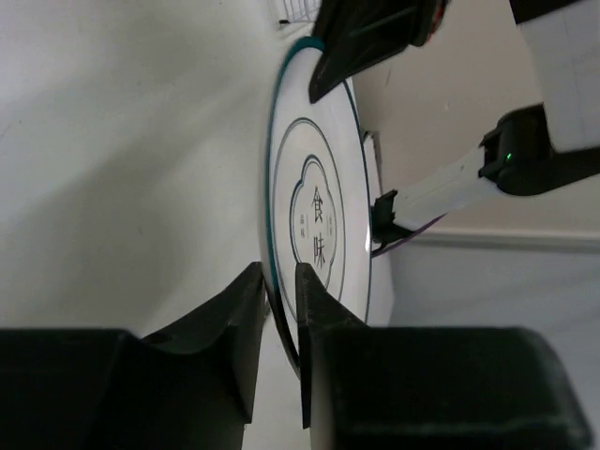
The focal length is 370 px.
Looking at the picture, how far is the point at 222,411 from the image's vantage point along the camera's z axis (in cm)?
6.6

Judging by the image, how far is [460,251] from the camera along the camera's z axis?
1036 millimetres

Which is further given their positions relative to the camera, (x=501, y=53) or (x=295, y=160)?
(x=501, y=53)

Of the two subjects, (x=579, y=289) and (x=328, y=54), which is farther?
(x=579, y=289)

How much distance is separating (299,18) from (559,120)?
0.390 metres

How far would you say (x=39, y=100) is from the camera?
0.235 m

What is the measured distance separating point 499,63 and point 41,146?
833 mm

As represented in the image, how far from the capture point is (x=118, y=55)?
0.285 m

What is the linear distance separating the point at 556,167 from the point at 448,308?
0.874 m

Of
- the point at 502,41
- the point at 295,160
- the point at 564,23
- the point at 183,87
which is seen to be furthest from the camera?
the point at 502,41

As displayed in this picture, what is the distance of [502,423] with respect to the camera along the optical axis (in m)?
0.029

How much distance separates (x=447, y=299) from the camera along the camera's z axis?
1164 mm

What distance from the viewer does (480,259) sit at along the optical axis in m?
1.025

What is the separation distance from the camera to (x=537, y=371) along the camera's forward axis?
0.104 ft

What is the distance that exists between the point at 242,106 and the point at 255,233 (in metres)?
0.156

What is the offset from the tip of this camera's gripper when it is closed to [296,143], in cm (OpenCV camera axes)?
(0.7, -5.8, 3.0)

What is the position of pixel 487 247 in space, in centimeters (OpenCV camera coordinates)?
(52.9, 5.0, 99.2)

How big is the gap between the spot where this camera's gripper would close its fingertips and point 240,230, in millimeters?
295

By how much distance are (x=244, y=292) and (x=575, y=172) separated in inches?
17.34

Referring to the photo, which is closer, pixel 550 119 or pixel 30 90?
pixel 30 90

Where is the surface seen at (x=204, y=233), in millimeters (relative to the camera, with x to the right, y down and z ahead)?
(-91, 5, 382)

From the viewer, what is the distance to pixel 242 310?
92 millimetres

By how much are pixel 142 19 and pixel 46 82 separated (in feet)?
0.358

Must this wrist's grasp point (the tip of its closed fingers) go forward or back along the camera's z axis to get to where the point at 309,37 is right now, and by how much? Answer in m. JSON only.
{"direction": "forward", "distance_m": 0.031}

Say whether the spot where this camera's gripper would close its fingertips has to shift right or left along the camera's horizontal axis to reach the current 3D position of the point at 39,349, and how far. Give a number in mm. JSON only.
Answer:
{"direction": "left", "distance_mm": 18}

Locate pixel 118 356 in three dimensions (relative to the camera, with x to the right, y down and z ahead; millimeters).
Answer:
(-16, 12, 34)

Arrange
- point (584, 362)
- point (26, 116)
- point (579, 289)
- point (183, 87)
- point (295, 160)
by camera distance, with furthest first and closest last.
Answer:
1. point (584, 362)
2. point (579, 289)
3. point (183, 87)
4. point (26, 116)
5. point (295, 160)
